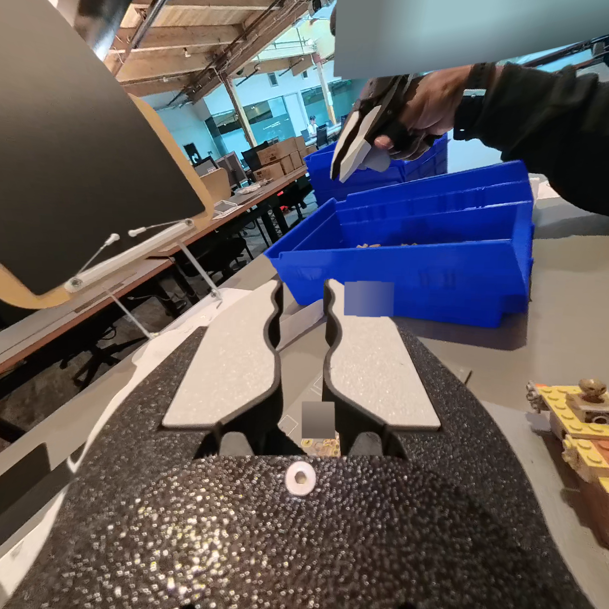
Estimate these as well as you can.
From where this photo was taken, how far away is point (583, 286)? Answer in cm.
26.0 centimetres.
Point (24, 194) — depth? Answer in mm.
349 millimetres.
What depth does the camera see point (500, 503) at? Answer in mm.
49 millimetres.
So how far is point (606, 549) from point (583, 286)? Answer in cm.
23.2 centimetres.
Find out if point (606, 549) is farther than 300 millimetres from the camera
No.
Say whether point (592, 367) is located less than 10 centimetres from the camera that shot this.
No.
